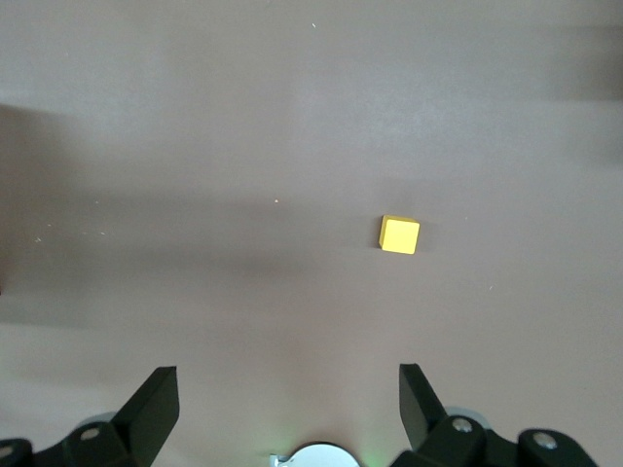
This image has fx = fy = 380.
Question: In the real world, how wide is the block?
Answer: About 2.3 in.

